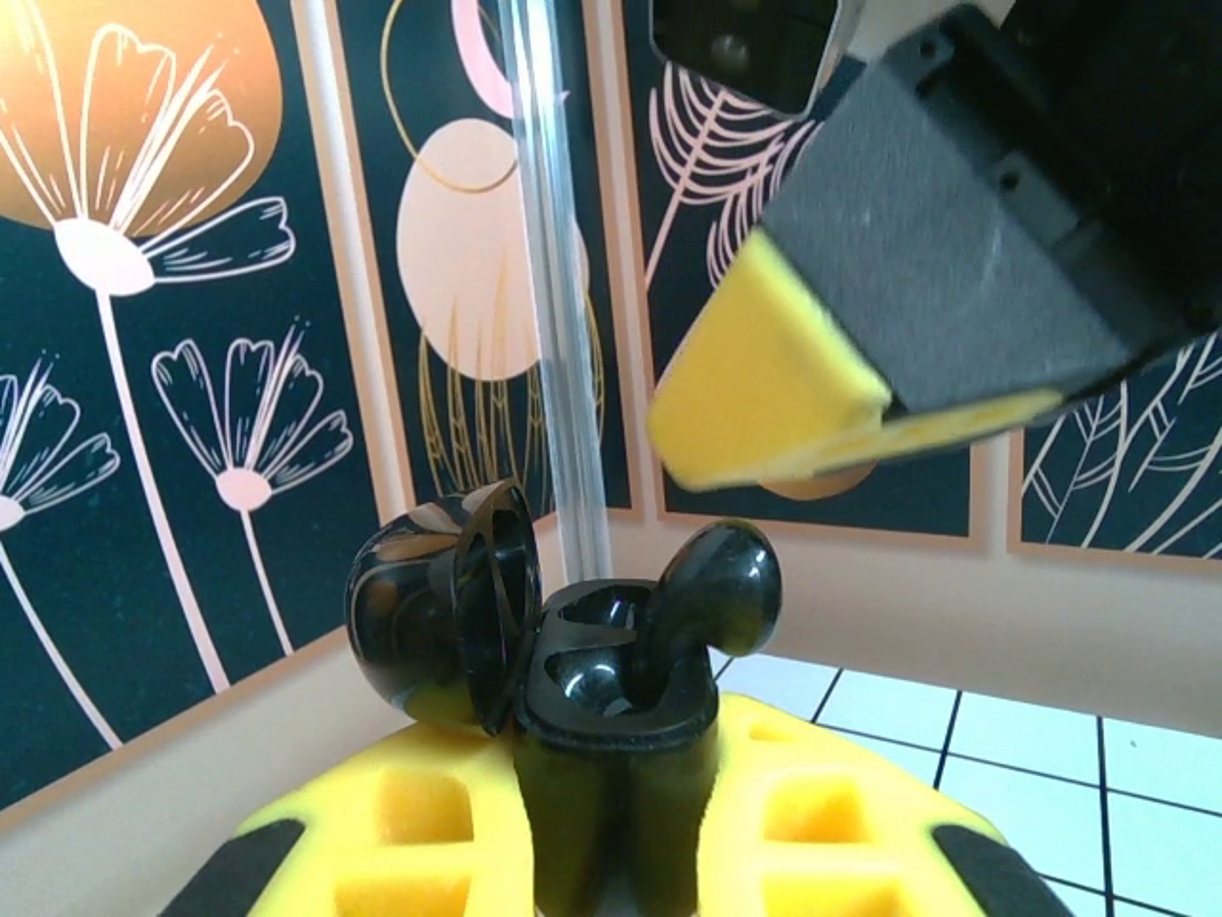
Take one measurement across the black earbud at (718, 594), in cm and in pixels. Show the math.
Real span ~ 1.8 cm
Opposite edges: (638, 636), (778, 565)
Apparent span = sqrt((778 - 638)**2 + (636 - 565)**2) = 157 px
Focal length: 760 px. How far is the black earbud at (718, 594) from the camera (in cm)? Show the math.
Distance from the camera = focal length * real span / apparent span = 760 * 1.8 / 157 = 8.7 cm
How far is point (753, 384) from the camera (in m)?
0.115
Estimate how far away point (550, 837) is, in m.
0.071
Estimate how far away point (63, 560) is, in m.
0.443
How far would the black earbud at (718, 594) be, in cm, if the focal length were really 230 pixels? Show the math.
Distance from the camera = focal length * real span / apparent span = 230 * 1.8 / 157 = 2.6 cm
